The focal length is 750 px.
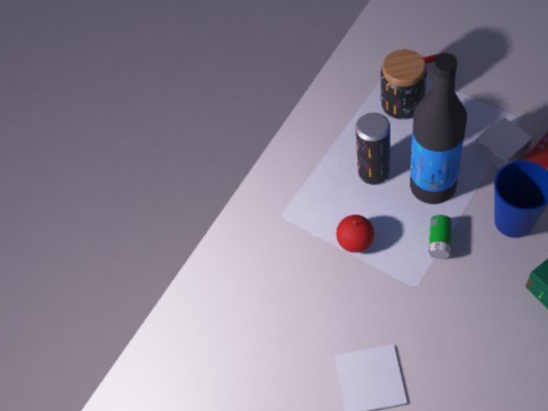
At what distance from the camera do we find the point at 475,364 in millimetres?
1054

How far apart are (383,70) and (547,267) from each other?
0.412 metres

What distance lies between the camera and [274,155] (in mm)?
1281

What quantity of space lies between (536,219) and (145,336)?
0.611 meters

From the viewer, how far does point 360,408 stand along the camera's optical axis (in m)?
1.041

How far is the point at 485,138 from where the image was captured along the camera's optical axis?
47.52 inches

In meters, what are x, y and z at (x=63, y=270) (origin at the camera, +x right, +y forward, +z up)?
(-0.571, 2.073, -0.175)

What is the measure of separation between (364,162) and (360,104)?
0.180 metres

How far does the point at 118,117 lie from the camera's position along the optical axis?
91.42 inches

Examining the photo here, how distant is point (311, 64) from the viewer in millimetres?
2334

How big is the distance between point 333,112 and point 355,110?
1.51 inches

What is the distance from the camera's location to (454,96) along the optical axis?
100.8cm

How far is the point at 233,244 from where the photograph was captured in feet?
3.949

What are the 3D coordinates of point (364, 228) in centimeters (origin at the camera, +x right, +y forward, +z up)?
(13.8, 112.9, -3.5)

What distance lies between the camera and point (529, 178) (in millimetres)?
1112

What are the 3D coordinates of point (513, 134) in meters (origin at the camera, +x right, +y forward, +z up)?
(0.392, 1.205, 0.117)
